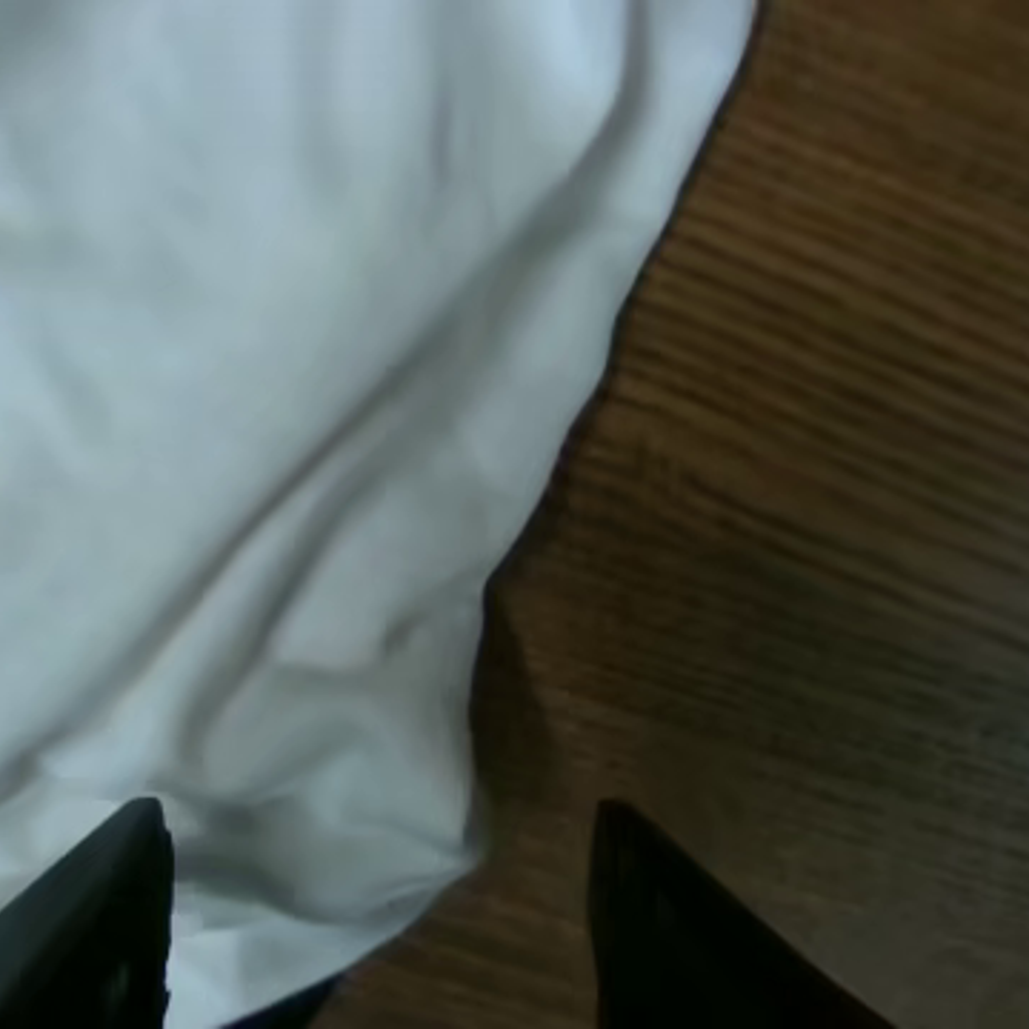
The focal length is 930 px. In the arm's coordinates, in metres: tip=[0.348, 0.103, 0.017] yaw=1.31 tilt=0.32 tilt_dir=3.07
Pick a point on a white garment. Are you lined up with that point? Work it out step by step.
White garment: at (38, 318)
Going straight down, the gripper lands at: (395, 732)
Error right in the picture ≈ -0.049 m
Error up in the picture ≈ 0.054 m
Picture right, in the arm's axes = (cos(yaw), sin(yaw)) = (cos(1.31), sin(1.31)) = (0.258, 0.966)
Picture up, in the arm's axes = (-sin(yaw), cos(yaw)) = (-0.966, 0.258)
Move = error right × picture right + error up × picture up = -0.049 × (0.258, 0.966) + 0.054 × (-0.966, 0.258) = (-0.065, -0.033) m
New position = tip + move = (0.348, 0.103) + (-0.065, -0.033) = (0.283, 0.070) m
Length of the move = √((-0.065)² + (-0.033)²) = 0.073 m
Lined up (within 0.02 m)? 0.073 ≥ 0.02, so no
